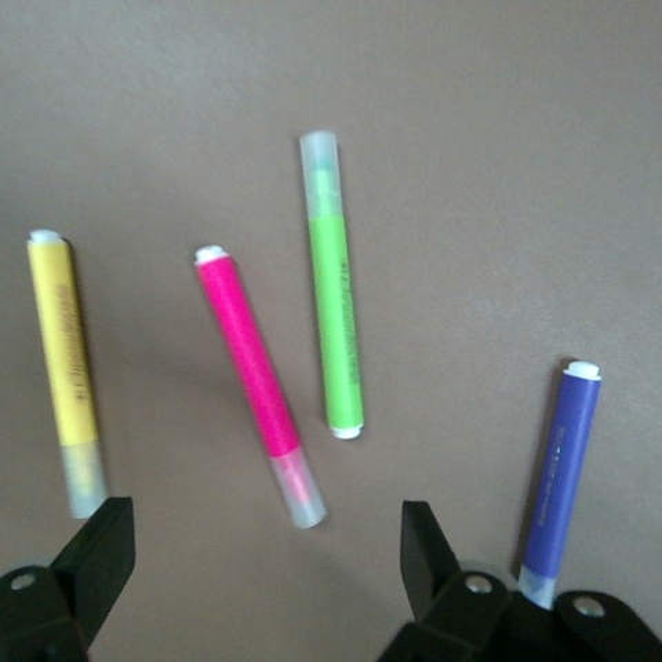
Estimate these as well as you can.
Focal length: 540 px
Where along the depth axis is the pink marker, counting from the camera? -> 9.2 in
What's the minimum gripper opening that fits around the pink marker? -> 0.6 in
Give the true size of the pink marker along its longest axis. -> 5.3 in
